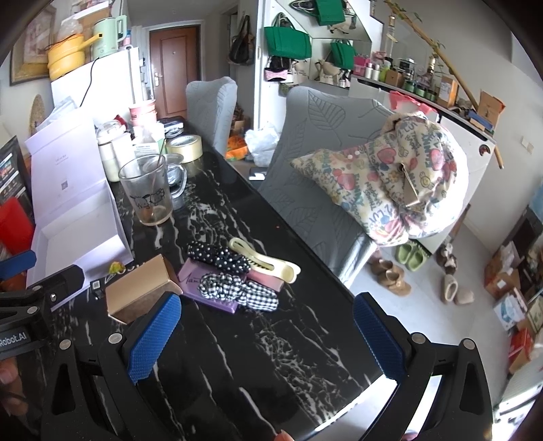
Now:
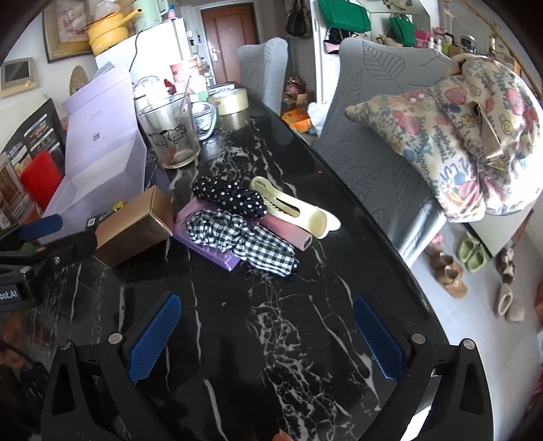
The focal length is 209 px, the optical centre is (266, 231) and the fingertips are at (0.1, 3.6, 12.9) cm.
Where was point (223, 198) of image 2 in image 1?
[218, 262]
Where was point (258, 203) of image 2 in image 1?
[246, 264]
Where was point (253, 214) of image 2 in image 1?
[242, 272]
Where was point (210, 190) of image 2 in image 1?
[205, 255]
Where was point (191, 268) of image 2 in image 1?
[202, 315]
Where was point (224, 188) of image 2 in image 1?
[218, 254]
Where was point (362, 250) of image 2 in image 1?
[317, 285]
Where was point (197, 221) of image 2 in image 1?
[209, 283]
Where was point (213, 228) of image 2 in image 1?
[223, 288]
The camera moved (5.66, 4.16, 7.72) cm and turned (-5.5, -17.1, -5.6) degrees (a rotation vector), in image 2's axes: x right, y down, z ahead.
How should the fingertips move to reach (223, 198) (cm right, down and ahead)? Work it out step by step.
Match in image 1: (218, 262)
Lens distortion: small
Corrected for the turn = (218, 262) rotated by (5.5, 17.1, 5.6) degrees = (280, 239)
Disparity in x = 280 - 223 = 57 px
Pixels from centre = 280 - 266 = 14 px
Depth = (focal length × move right - pixels from centre × move ahead) / disparity = (209 × 5.66 - 14 × 7.72) / 57 = (1182.94 - 108.08) / 57 = 1074.86 / 57 = 18.9 cm
Right of the camera ≈ -4.0 cm
Down from the camera ≈ -3.1 cm
Offset = (right, down, depth) - fingertips = (-4.0, -3.1, 18.9) - (0.1, 3.6, 12.9) = (-4.1, -6.7, 6.0) cm
If I closed now, would that point be between the fingertips? no
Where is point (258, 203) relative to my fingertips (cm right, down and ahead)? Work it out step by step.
Match in image 1: (246, 264)
Lens distortion: small
Corrected for the turn = (246, 264) rotated by (5.5, 17.1, 5.6) degrees = (307, 245)
Disparity in x = 307 - 258 = 49 px
Pixels from centre = 307 - 266 = 41 px
Depth = (focal length × move right - pixels from centre × move ahead) / disparity = (209 × 5.66 - 41 × 7.72) / 49 = (1182.94 - 316.52) / 49 = 866.42 / 49 = 17.7 cm
Right of the camera = (x - centre x) × depth / focal length = (258 - 266) × 17.7 / 209 = -0.7 cm
Down from the camera = (y - centre y) × depth / focal length = (203 - 231) × 17.7 / 209 = -2.4 cm
Offset = (right, down, depth) - fingertips = (-0.7, -2.4, 17.7) - (0.1, 3.6, 12.9) = (-0.8, -6.0, 4.8) cm
If I closed now, would that point be between the fingertips? no
